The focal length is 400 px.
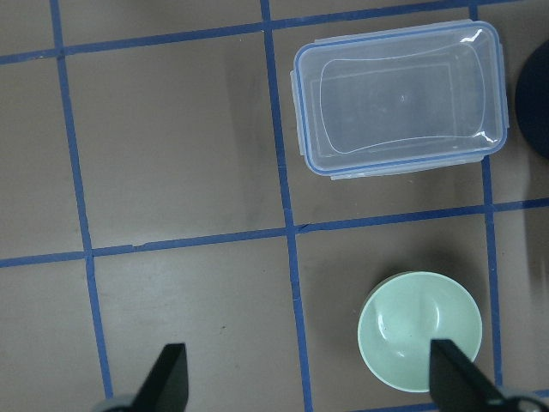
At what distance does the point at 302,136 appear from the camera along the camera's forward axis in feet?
1.287

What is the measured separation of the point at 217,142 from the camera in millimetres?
471

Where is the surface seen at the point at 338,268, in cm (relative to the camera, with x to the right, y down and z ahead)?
(7.5, 7.5, 48.2)

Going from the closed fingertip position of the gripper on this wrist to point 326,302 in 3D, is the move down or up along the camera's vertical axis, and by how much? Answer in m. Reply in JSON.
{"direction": "down", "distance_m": 0.060}

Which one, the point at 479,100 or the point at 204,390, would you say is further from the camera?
the point at 204,390

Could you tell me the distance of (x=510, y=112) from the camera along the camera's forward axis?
464 mm

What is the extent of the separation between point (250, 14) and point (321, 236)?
0.271 metres

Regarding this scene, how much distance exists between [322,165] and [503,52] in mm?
264

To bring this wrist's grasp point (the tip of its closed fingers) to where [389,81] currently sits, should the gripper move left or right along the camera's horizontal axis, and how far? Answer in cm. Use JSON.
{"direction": "right", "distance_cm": 9.8}

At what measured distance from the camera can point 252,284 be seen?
48.5cm

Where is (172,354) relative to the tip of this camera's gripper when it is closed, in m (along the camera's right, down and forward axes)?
(-0.047, -0.008, -0.026)

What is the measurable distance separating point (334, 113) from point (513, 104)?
23.4cm

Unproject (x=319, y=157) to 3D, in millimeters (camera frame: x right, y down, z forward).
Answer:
(43, -48, 393)

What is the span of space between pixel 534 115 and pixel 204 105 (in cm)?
37.3

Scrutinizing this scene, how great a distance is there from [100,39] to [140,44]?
0.046m

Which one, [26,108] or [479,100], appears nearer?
[479,100]

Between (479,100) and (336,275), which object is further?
(336,275)

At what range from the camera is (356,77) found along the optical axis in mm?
388

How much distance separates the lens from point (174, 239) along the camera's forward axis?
0.481 meters

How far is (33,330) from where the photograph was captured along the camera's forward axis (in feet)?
1.612

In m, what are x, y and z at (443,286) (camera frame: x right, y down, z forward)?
(0.188, 0.090, 0.450)

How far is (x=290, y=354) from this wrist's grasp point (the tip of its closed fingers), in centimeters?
35.5

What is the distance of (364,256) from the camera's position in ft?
1.578

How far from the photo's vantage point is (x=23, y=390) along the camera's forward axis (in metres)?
0.499

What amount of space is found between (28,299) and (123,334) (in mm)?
124
